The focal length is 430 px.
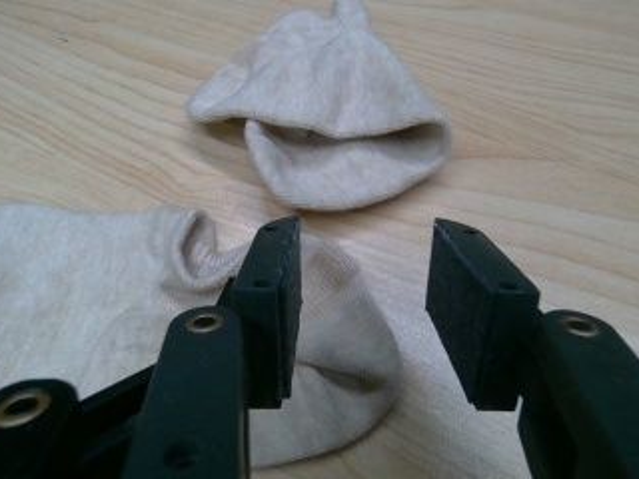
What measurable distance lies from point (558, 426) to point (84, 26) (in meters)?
0.279

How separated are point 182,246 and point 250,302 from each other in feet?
0.278

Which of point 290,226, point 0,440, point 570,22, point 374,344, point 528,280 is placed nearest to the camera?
point 0,440

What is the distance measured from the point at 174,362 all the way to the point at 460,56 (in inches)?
7.71

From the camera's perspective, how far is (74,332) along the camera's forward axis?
0.444 feet

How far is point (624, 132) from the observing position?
0.170 meters

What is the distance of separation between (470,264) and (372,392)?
55mm

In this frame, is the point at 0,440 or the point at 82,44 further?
the point at 82,44

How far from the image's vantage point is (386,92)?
0.511 feet

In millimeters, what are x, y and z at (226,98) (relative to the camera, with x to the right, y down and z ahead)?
(-34, -52, 161)

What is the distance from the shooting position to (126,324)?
136 mm

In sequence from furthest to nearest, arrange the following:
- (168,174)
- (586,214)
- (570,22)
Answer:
(570,22) > (168,174) > (586,214)

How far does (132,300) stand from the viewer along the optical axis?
0.140 meters

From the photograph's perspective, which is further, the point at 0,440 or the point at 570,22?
the point at 570,22

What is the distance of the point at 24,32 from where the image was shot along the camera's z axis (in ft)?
0.780

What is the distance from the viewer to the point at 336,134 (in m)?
0.154

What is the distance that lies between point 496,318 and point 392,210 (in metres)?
0.086

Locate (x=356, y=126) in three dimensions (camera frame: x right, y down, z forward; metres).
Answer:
(0.013, -0.040, 0.154)

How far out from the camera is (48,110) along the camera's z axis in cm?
19.9

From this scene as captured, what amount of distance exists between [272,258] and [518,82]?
16.2 cm

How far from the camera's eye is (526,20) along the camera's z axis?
21.8 cm

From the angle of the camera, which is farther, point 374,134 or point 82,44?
point 82,44

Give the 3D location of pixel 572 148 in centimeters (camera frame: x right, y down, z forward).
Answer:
(9.9, -3.6, 16.6)
